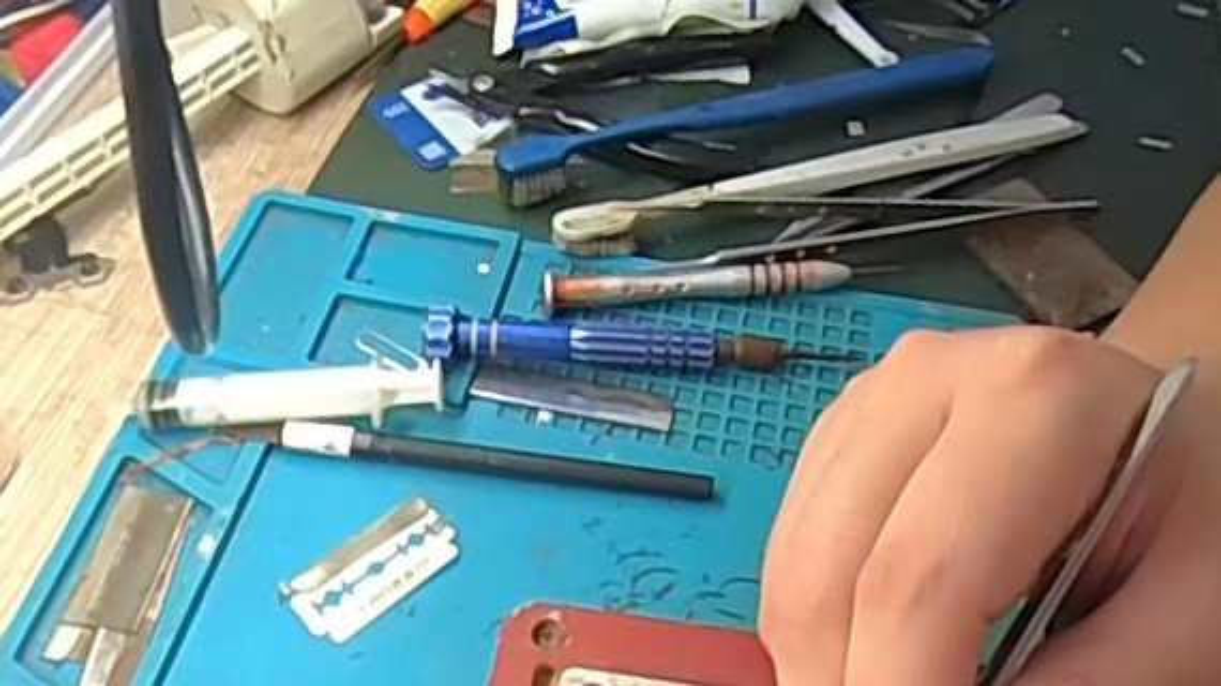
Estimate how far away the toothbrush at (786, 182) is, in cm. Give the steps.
Edges: (552, 240), (1086, 126)
Physical size parallel to the image plane ≈ 18.0 cm
Size in pixels = √((1086 − 552)² + (240 − 126)²) = 546 px
Focal length ≈ 1190 px
Depth = focal length × physical size ÷ size in pixels = 1190 × 18.0 ÷ 546 = 39.2 cm
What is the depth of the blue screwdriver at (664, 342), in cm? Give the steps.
Edges: (421, 334), (857, 353)
Physical size parallel to the image plane ≈ 12.6 cm
Size in pixels = √((857 − 421)² + (353 − 334)²) = 436 px
Depth = focal length × physical size ÷ size in pixels = 1190 × 12.6 ÷ 436 = 34.4 cm
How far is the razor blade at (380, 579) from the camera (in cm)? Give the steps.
Edges: (300, 621), (449, 522)
Physical size parallel to the image plane ≈ 4.5 cm
Size in pixels = √((449 − 300)² + (621 − 522)²) = 179 px
Depth = focal length × physical size ÷ size in pixels = 1190 × 4.5 ÷ 179 = 29.9 cm
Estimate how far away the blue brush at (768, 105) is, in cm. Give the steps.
Edges: (506, 180), (989, 48)
Physical size parallel to the image plane ≈ 17.2 cm
Size in pixels = √((989 − 506)² + (180 − 48)²) = 501 px
Depth = focal length × physical size ÷ size in pixels = 1190 × 17.2 ÷ 501 = 40.9 cm
